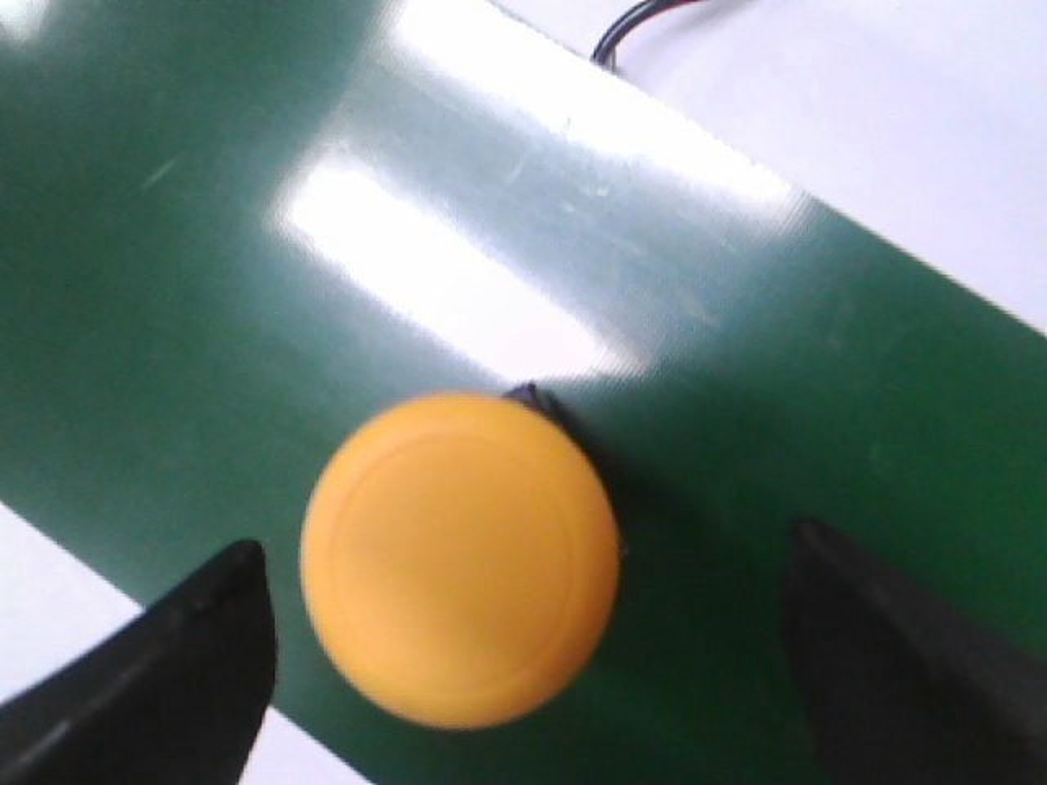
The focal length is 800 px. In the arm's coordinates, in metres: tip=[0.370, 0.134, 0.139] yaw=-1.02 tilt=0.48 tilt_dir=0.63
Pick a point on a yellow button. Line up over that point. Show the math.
Yellow button: pixel (462, 556)
Going straight down, the gripper lands at: (539, 594)
Gap right in the picture ≈ -0.008 m
Gap up in the picture ≈ 0.007 m
Picture right, in the arm's axes = (cos(yaw), sin(yaw)) = (cos(-1.02), sin(-1.02)) = (0.523, -0.852)
Picture up, in the arm's axes = (-sin(yaw), cos(yaw)) = (0.852, 0.523)
Move = gap right × picture right + gap up × picture up = -0.008 × (0.523, -0.852) + 0.007 × (0.852, 0.523) = (0.002, 0.010) m
Target = tip + move = (0.370, 0.134) + (0.002, 0.010) = (0.372, 0.144) m
Distance to move = √(0.002² + 0.010²) = 0.010 m
Lined up to begin with (within 0.02 m)? 0.010 < 0.02, so yes
